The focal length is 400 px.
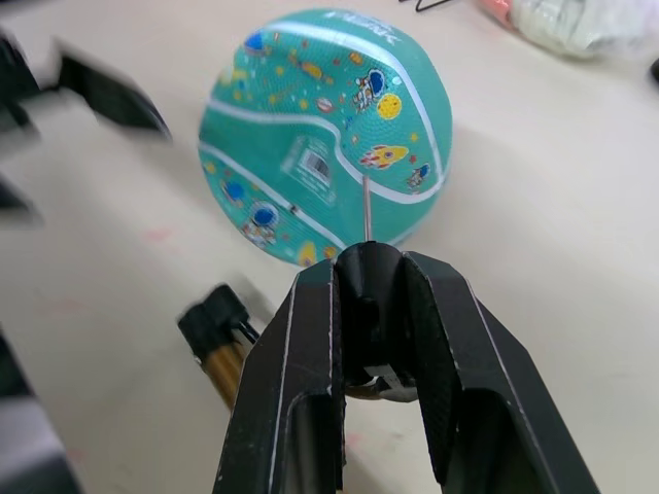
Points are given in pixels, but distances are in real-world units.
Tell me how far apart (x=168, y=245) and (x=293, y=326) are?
0.31 m

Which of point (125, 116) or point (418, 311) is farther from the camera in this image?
point (125, 116)

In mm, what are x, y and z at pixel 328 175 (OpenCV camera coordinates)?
(2, -44, 262)

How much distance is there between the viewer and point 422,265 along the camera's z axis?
8.6cm

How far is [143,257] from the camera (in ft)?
1.11

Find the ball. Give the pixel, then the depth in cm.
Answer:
(331,135), 25.3 cm

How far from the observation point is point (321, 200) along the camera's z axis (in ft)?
0.88

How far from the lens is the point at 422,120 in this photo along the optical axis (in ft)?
0.82

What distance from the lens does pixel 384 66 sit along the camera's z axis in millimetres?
238

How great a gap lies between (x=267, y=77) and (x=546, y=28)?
1.315 feet

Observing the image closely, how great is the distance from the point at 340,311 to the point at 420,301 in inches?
0.63

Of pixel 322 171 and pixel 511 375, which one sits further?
pixel 322 171

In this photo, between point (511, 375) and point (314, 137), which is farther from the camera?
point (314, 137)

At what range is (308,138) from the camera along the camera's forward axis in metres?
0.26

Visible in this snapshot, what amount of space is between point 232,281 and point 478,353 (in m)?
0.28

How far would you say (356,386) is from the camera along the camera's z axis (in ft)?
0.29

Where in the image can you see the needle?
(368, 211)

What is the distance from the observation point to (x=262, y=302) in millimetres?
317

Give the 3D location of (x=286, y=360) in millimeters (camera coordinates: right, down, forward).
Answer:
(-6, 19, 64)
